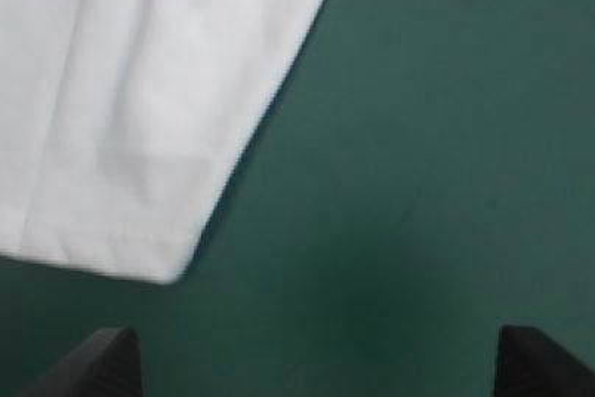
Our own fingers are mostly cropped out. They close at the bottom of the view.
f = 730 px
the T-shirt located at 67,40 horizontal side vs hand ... left
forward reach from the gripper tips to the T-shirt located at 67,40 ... 22.8 centimetres
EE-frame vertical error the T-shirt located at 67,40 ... up 1.8 centimetres
